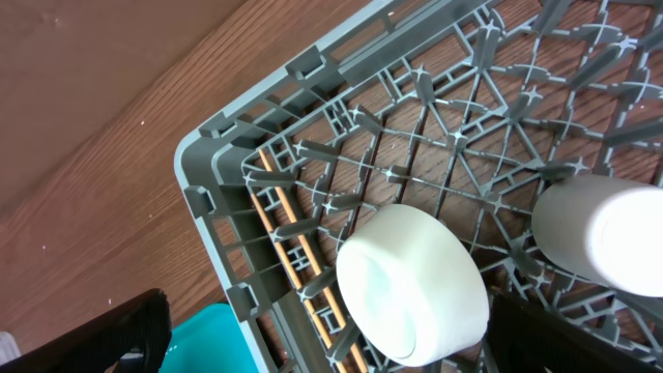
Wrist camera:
> Estimate how far from the lens the spot at (52, 177) is.
0.509m
> How far is the spot at (445, 178) from me, looking through this camera?
0.304m
> the depth at the spot at (434, 78)?
0.305m
> closer one? the spot at (353, 304) / the spot at (365, 160)
The spot at (353, 304)
> Tell me the distance from the camera to the spot at (276, 355).
0.312m
